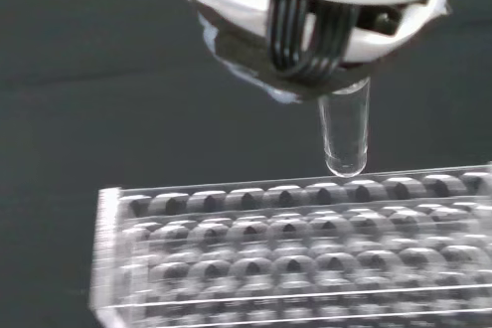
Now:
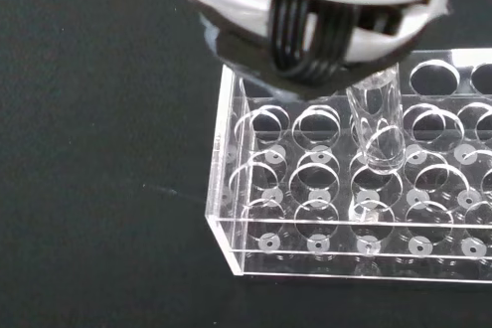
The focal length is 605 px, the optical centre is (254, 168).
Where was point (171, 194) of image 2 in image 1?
[82, 294]
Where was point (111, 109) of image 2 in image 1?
[36, 232]
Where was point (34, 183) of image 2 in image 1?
out of view
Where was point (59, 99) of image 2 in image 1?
out of view
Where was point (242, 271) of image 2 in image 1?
out of view
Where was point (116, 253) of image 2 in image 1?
out of view
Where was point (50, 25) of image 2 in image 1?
out of view
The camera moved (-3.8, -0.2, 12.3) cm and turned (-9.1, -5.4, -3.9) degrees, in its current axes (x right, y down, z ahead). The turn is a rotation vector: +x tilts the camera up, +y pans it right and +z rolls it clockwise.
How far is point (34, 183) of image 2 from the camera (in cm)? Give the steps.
Same point in image 1: out of view, so can't triangulate
Depth ≈ 33.2 cm
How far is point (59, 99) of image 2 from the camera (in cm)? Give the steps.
Same point in image 1: out of view, so can't triangulate
Depth ≈ 35.4 cm
